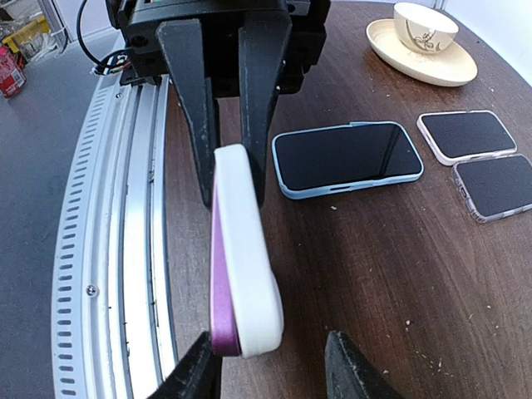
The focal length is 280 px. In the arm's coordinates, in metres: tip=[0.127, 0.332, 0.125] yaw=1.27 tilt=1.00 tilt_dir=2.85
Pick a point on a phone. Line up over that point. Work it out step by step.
Phone: at (357, 155)
Spot straight below the gripper: (274, 348)
Offset right in the image ≈ 0.084 m
Offset up in the image ≈ 0.177 m
Image right, in the arm's axes = (cos(yaw), sin(yaw)) = (cos(1.27), sin(1.27)) = (0.296, 0.955)
Image up, in the arm's axes = (-sin(yaw), cos(yaw)) = (-0.955, 0.296)
Move = offset right × image right + offset up × image up = 0.084 × (0.296, 0.955) + 0.177 × (-0.955, 0.296) = (-0.144, 0.133) m
Target = tip + move = (0.127, 0.332) + (-0.144, 0.133) = (-0.017, 0.465) m
Distance to move = √((-0.144)² + 0.133²) = 0.196 m
Already lined up (within 0.02 m)? 0.196 ≥ 0.02, so no
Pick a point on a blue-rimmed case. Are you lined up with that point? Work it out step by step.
Blue-rimmed case: at (335, 189)
Spot straight below the gripper: (274, 348)
Offset right in the image ≈ 0.056 m
Offset up in the image ≈ 0.141 m
Image right, in the arm's axes = (cos(yaw), sin(yaw)) = (cos(1.27), sin(1.27)) = (0.296, 0.955)
Image up, in the arm's axes = (-sin(yaw), cos(yaw)) = (-0.955, 0.296)
Move = offset right × image right + offset up × image up = 0.056 × (0.296, 0.955) + 0.141 × (-0.955, 0.296) = (-0.118, 0.095) m
Target = tip + move = (0.127, 0.332) + (-0.118, 0.095) = (0.009, 0.427) m
Distance to move = √((-0.118)² + 0.095²) = 0.151 m
Lined up (within 0.02 m)? 0.151 ≥ 0.02, so no
